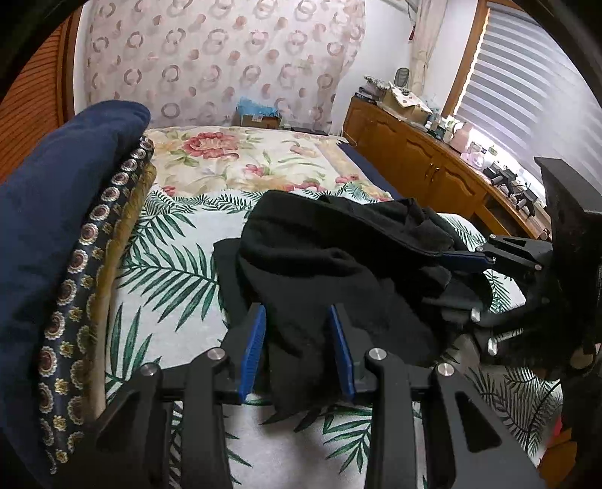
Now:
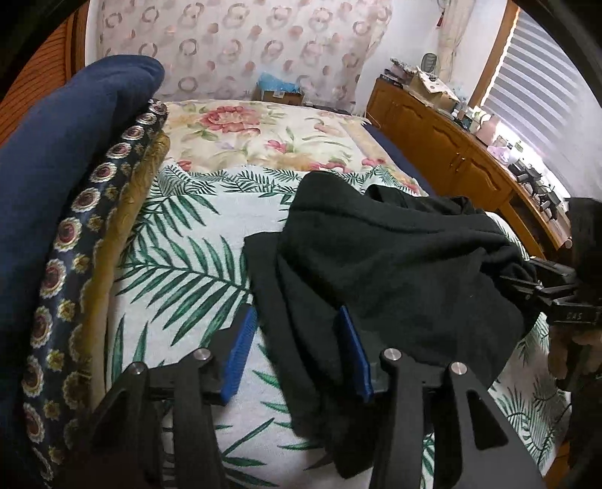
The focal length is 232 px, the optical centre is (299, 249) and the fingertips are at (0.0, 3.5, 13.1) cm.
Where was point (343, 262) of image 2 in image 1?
[299, 261]
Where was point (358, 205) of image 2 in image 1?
[307, 214]
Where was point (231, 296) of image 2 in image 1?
[204, 286]
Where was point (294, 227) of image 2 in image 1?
[252, 234]
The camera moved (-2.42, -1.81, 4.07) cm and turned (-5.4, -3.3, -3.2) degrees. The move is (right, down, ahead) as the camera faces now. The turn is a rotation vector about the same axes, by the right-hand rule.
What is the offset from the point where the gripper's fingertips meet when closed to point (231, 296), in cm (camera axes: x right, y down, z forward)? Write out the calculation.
Same point in image 1: (204, 286)
Lens distortion: small
Corrected for the turn = (204, 286) rotated by (5.4, 3.3, 3.2) degrees = (219, 258)
Shift in y = 258 - 296 = -38 px
Pixels from centre = 258 - 249 = 9 px
Depth = (focal length × move down - pixels from centre × move ahead) / shift = (232 × (-1.81) - 9 × 4.07) / (-38) = (-419.92 - 36.63) / (-38) = -456.55 / (-38) = 12.0 cm
Right of the camera = (x - centre x) × depth / focal length = (231 - 299) × 12.0 / 232 = -3.5 cm
Down from the camera = (y - centre y) × depth / focal length = (296 - 249) × 12.0 / 232 = 2.4 cm
Offset = (right, down, depth) - fingertips = (-3.5, 2.4, 12.0) - (0.0, 3.5, 13.1) = (-3.5, -1.1, -1.1) cm
Between the fingers? maybe
